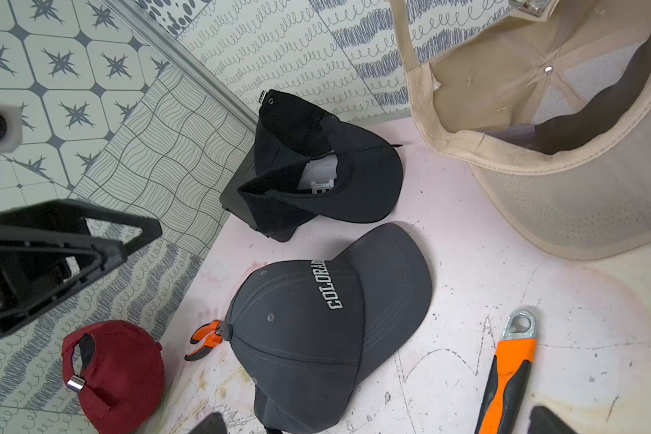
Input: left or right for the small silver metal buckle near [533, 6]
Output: right
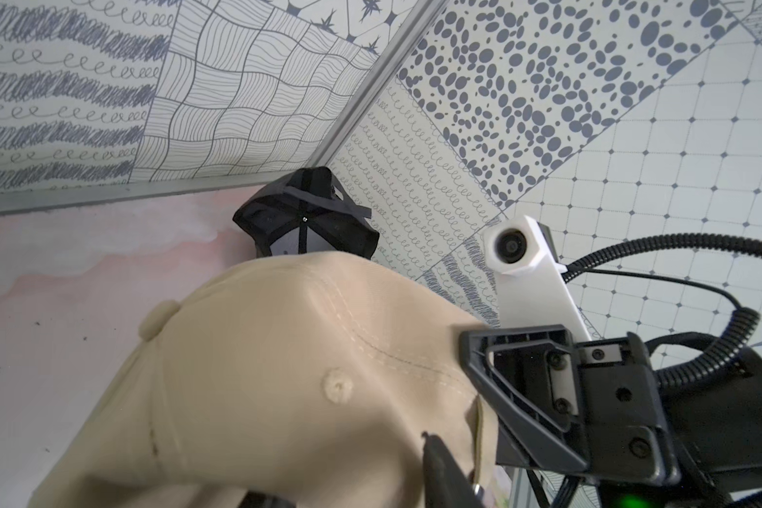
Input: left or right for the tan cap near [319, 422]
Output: left
